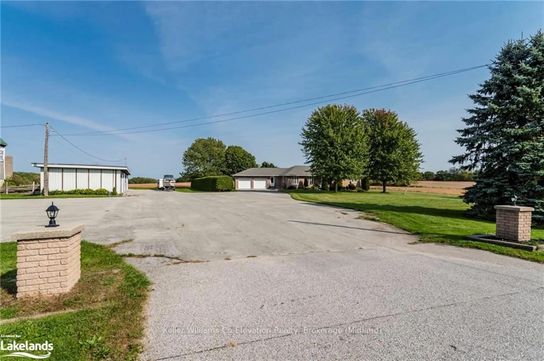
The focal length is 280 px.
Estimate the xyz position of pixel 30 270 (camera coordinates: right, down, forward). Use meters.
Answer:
(-3.11, 1.15, 3.60)

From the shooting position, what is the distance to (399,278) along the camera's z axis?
4.62 m

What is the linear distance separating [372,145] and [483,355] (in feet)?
114

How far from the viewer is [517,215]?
701cm

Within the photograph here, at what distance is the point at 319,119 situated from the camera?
107ft

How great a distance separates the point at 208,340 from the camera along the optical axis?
280 cm

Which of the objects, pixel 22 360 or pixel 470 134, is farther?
pixel 470 134

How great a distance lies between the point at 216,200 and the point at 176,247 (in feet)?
50.7

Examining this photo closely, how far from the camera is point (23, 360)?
2402 mm

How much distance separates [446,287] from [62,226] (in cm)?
566

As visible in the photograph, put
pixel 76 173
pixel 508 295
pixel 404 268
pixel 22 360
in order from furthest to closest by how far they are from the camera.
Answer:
pixel 76 173 → pixel 404 268 → pixel 508 295 → pixel 22 360

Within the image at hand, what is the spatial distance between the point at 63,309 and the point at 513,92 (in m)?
16.4

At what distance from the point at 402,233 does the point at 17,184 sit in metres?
42.8

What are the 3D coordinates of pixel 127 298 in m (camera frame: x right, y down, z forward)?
(-1.91, 1.56, 3.70)

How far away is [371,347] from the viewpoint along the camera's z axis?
268 centimetres

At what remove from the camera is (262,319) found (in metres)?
3.23

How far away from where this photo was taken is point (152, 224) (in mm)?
10078

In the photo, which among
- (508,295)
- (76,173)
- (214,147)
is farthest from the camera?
(214,147)

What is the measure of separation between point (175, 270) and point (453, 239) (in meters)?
7.32

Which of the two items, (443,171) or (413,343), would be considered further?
(443,171)

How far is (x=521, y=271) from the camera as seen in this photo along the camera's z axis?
16.8 ft

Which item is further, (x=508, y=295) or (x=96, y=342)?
(x=508, y=295)

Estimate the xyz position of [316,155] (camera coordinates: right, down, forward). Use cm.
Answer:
(509, -283, 3184)
